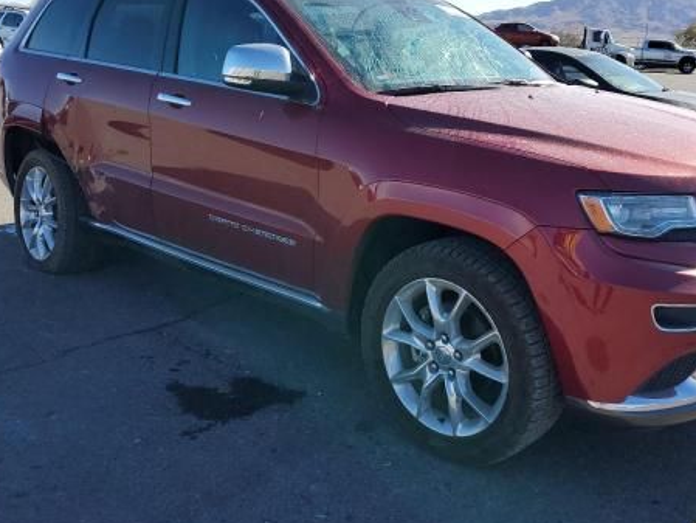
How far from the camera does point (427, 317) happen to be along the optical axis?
3.22m

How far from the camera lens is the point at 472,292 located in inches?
114

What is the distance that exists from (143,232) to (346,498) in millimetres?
2243

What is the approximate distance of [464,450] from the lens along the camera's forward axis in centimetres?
308

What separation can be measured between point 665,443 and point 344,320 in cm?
148

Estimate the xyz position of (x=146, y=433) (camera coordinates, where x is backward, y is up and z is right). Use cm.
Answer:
(-340, -72, -84)

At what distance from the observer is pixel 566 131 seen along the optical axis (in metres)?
2.97

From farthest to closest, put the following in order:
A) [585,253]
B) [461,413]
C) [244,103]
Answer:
[244,103], [461,413], [585,253]

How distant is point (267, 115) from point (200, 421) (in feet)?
4.55

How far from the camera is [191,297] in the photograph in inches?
199

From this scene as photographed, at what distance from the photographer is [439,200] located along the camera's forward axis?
9.63 ft

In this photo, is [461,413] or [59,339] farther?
[59,339]

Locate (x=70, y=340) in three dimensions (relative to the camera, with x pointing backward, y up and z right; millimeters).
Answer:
(-4344, -418, -1475)

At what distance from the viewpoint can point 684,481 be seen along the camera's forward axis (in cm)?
306

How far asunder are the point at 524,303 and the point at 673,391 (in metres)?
0.58

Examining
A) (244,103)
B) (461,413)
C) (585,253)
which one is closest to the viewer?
(585,253)

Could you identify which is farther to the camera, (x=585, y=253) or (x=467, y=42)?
(x=467, y=42)

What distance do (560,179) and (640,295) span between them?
1.57ft

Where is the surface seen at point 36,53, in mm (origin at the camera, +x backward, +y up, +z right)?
(-5344, 1388, -2073)

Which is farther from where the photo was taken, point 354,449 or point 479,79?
point 479,79

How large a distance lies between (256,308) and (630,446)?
7.86 feet

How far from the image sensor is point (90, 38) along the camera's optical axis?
4915mm

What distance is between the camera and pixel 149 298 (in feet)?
16.4
